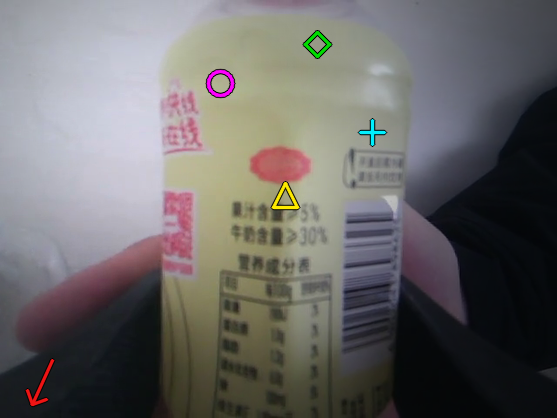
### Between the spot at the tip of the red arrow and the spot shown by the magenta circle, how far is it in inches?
2 in.

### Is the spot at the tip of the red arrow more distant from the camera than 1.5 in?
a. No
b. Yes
b. Yes

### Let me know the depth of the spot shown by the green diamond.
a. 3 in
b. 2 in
a. 3 in

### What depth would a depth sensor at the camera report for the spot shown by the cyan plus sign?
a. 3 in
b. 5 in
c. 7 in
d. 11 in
a. 3 in

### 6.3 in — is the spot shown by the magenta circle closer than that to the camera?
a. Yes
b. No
a. Yes

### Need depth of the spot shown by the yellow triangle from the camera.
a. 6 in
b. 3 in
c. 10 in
b. 3 in

